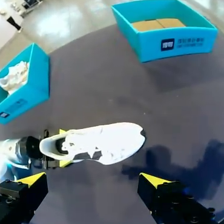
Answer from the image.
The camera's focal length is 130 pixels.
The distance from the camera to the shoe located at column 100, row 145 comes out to 31 cm.
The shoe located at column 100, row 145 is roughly 9 cm across.
